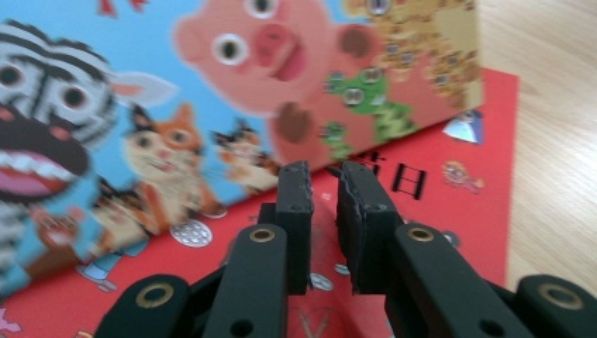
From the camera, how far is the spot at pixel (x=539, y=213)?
Maybe 131 mm.

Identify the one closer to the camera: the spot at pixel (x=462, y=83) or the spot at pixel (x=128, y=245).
The spot at pixel (x=128, y=245) is nearer.

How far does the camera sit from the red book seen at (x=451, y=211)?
Approximately 119 mm.

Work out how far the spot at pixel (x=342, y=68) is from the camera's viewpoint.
About 118 mm.

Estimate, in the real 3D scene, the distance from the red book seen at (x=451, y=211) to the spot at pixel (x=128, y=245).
Just about 122 mm.

